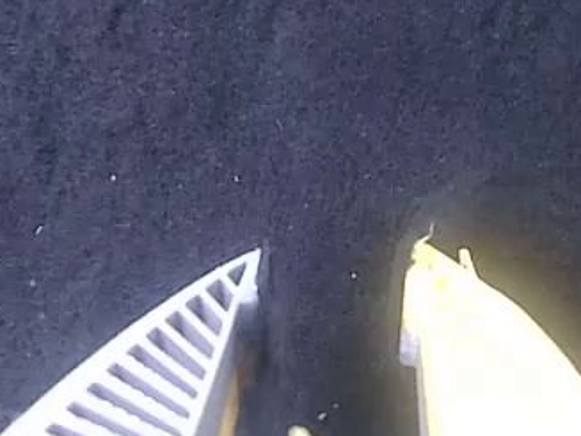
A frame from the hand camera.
point (32, 118) depth estimate: 171 mm
nearer to lens (point (206, 374) / point (102, 70)): Point (206, 374)
point (453, 326) distance to camera: 110 mm
distance between point (41, 168) and point (114, 127): 17 mm
